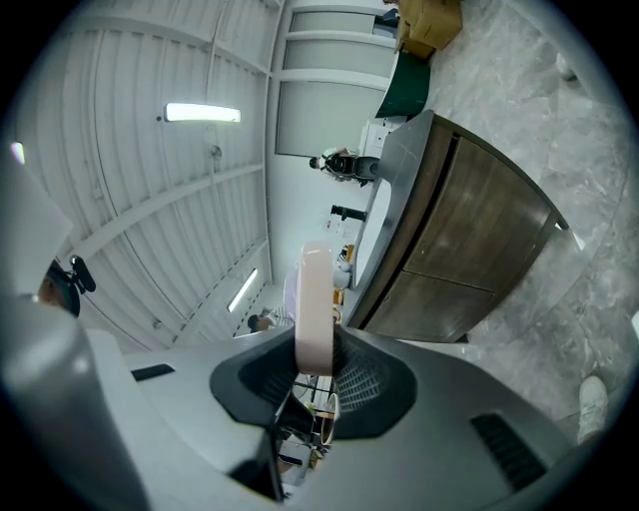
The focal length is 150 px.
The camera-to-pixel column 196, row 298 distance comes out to 2.2 metres.
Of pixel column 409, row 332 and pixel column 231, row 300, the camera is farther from pixel column 231, row 300.
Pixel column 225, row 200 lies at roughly 2.4 metres from the camera.
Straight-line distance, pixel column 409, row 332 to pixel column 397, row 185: 0.6 metres.
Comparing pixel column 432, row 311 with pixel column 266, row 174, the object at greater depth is pixel column 266, row 174.
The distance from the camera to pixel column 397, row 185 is 0.4 metres.
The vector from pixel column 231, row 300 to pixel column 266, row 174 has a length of 3.0 metres.
